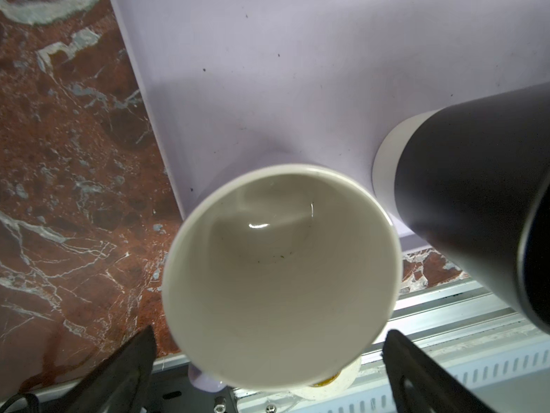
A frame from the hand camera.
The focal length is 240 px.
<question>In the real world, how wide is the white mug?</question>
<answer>8.5 cm.</answer>
